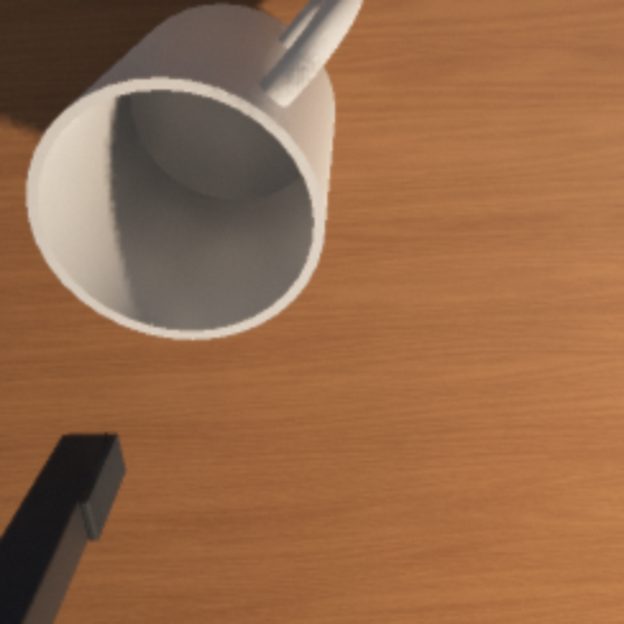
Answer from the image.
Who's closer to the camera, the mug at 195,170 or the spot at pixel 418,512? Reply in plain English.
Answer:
That's the mug at 195,170.
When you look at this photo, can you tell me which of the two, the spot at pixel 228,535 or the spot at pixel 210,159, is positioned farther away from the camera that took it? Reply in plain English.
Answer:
The spot at pixel 228,535.
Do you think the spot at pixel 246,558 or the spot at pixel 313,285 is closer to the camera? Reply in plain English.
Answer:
That would be the spot at pixel 313,285.
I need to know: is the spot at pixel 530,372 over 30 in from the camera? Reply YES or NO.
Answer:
NO
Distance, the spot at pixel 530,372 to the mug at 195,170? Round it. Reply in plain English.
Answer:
Best guess: 7 in.
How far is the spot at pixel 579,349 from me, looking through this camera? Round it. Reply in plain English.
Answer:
About 14 in.
